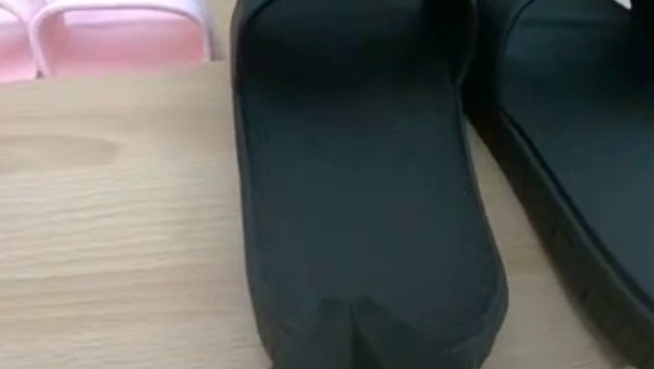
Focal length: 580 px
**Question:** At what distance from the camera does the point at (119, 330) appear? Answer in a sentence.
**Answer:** The point at (119, 330) has a depth from the camera of 19.4 centimetres.

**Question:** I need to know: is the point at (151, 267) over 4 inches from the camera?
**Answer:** yes

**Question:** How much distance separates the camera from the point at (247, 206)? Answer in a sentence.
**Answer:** The point at (247, 206) has a depth from the camera of 19.6 centimetres.

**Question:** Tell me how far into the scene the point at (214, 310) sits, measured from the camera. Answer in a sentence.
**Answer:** The point at (214, 310) sits 20.0 centimetres from the camera.

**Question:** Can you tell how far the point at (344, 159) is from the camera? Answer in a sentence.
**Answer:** The range from the camera to the point at (344, 159) is 21.0 centimetres.

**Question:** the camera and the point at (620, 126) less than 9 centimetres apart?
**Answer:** no

